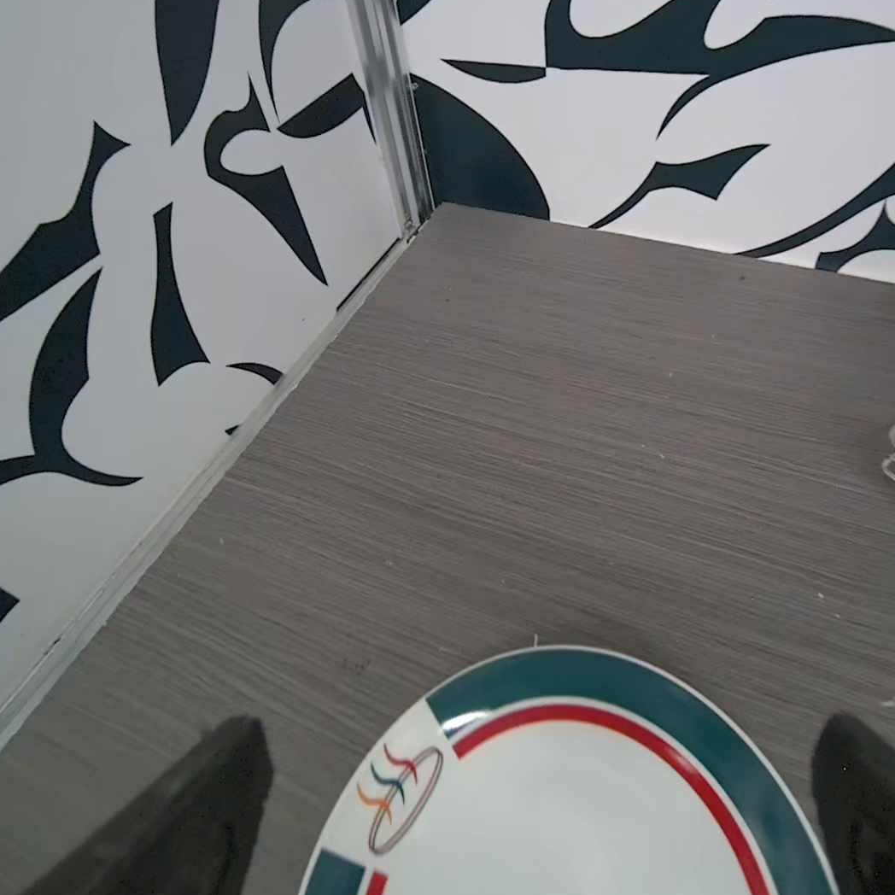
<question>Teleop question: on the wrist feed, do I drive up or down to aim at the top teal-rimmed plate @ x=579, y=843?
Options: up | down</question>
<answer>down</answer>
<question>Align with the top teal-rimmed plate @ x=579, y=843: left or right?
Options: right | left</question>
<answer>right</answer>
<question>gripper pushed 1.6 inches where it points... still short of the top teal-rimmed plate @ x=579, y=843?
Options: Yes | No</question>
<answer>Yes</answer>
